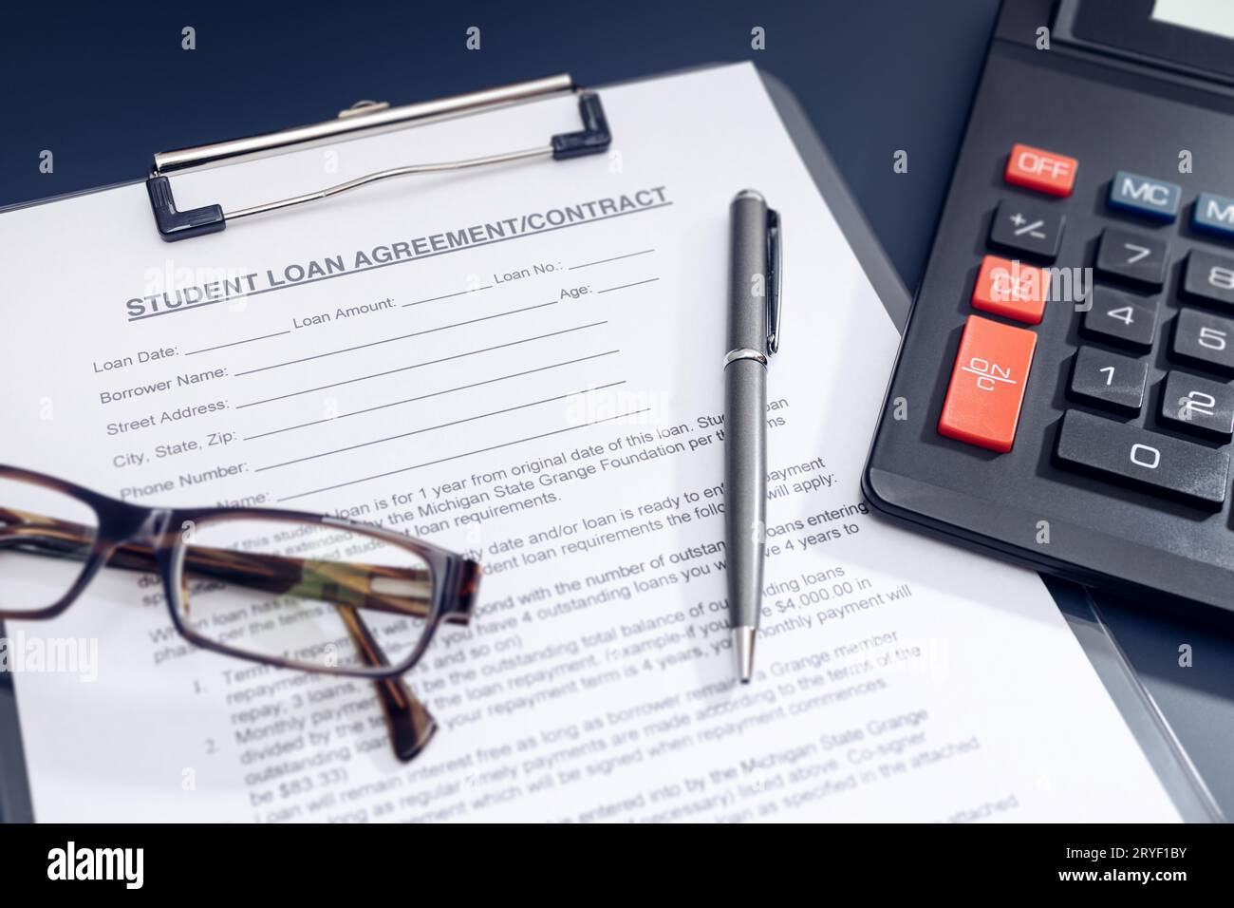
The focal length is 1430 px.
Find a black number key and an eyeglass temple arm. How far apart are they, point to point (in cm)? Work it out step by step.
Black number key: at (1109, 379), depth ≈ 35.3 cm
Eyeglass temple arm: at (393, 694), depth ≈ 32.4 cm
Offset across the image ≈ 18.6 cm
Depth offset = 35.3 − 32.4 = 2.9 cm
Straight-line distance = √(offset across the image² + depth offset²) = √(18.6² + 2.9²) = 18.8 cm
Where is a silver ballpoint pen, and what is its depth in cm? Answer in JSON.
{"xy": [747, 411], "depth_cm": 35.5}
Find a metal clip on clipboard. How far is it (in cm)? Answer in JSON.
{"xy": [368, 125], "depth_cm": 39.6}
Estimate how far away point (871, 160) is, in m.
0.412
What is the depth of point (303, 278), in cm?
37.4
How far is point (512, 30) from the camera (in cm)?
42.9
